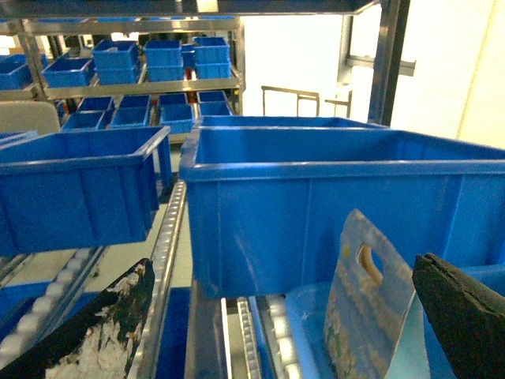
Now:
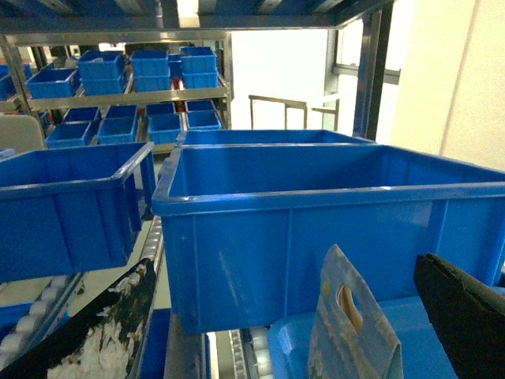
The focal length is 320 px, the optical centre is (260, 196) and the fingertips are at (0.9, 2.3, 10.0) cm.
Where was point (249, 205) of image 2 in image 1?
[271, 173]
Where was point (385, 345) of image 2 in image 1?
[406, 288]
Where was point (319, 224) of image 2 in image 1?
[338, 195]
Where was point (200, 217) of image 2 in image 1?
[224, 184]
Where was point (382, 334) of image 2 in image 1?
[403, 280]
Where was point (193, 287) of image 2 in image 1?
[216, 252]
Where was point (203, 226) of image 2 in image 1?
[226, 192]
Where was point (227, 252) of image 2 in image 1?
[249, 218]
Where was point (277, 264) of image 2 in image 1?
[296, 233]
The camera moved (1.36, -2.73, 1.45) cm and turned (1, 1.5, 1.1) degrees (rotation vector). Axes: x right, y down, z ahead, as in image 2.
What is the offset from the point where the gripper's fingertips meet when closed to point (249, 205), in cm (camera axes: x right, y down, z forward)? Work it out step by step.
Match in image 1: (271, 173)
Lens distortion: small
With the camera's turn undone = (271, 173) rotated by (-1, -1.5, -1.1) degrees = (262, 178)
Parallax in y = 178 − 205 = -27 px
Pixels from centre = 178 − 196 = -18 px
Depth = (focal length × move down − pixels from centre × move ahead) ÷ parallax = (320 × (-2.73) − (-18) × 1.45) ÷ (-27) = (-873.6 − (-26.1)) ÷ (-27) = -847.5 ÷ (-27) = 31.4 cm
Right of the camera = (x − centre x) × depth ÷ focal length = (249 − 260) × 31.4 ÷ 320 = -1.1 cm
Down from the camera = (y − centre y) × depth ÷ focal length = (205 − 196) × 31.4 ÷ 320 = 0.9 cm
From the fingertips = (right, down, depth) − fingertips = (-1.1, 0.9, 31.4) − (0.9, 2.3, 10.0) = (-2.0, -1.4, 21.4) cm
Is that point where the fingertips would close? no
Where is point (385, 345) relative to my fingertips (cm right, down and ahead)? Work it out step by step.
Match in image 1: (406, 288)
Lens distortion: small
With the camera's turn undone = (406, 288) rotated by (-1, -1.5, -1.1) degrees = (398, 290)
Parallax in y = 290 − 345 = -55 px
Pixels from centre = 290 − 196 = 94 px
Depth = (focal length × move down − pixels from centre × move ahead) ÷ parallax = (320 × (-2.73) − 94 × 1.45) ÷ (-55) = (-873.6 − 136.3) ÷ (-55) = -1009.9 ÷ (-55) = 18.4 cm
Right of the camera = (x − centre x) × depth ÷ focal length = (385 − 260) × 18.4 ÷ 320 = 7.2 cm
Down from the camera = (y − centre y) × depth ÷ focal length = (345 − 196) × 18.4 ÷ 320 = 8.6 cm
From the fingertips = (right, down, depth) − fingertips = (7.2, 8.6, 18.4) − (0.9, 2.3, 10.0) = (6.3, 6.3, 8.4) cm
Is that point where the fingertips would close? no
